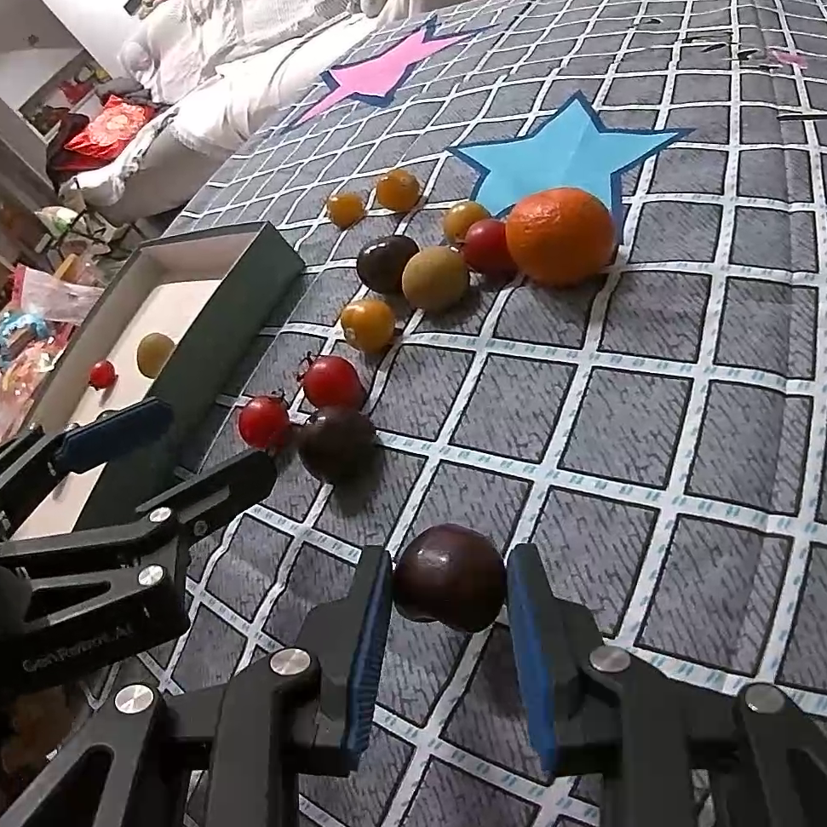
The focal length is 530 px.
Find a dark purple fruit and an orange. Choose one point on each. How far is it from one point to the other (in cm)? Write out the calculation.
Dark purple fruit: pixel (451, 573), depth ≈ 12.2 cm
Orange: pixel (560, 232), depth ≈ 16.6 cm
Difference across the image ≈ 10.8 cm
Depth difference = 16.6 − 12.2 = 4.4 cm
Straight-line distance = √(difference across the image² + depth difference²) = √(10.8² + 4.4²) = 11.7 cm
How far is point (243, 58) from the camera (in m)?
1.529
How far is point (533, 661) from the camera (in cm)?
8.1
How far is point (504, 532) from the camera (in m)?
0.152
